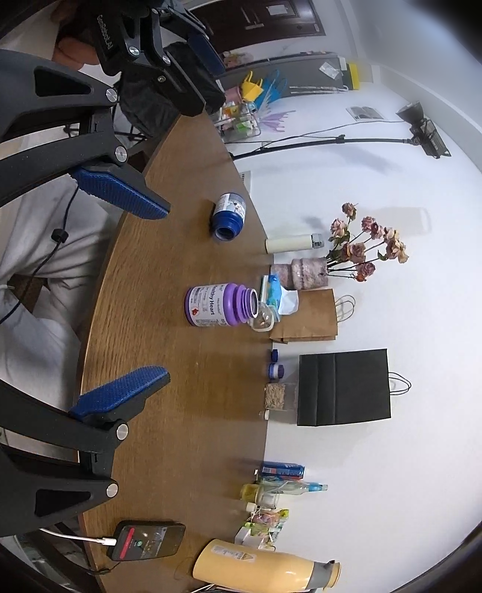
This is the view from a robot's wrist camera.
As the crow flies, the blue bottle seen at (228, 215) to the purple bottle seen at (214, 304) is 0.188 metres.
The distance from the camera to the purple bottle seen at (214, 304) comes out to 0.311 metres.
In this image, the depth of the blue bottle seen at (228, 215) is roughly 0.407 metres.
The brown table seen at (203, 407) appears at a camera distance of 0.350 metres.
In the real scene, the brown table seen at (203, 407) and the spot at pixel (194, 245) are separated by 0.274 metres, point to point.
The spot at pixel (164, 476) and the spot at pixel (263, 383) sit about 0.543 metres from each other.
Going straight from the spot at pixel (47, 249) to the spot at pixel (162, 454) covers 0.339 metres.
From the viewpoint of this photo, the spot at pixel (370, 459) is 0.550 metres away.
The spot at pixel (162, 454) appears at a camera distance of 0.235 metres.
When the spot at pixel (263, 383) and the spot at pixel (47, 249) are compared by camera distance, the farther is the spot at pixel (263, 383).
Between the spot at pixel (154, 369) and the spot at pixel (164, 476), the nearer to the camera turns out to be the spot at pixel (154, 369).
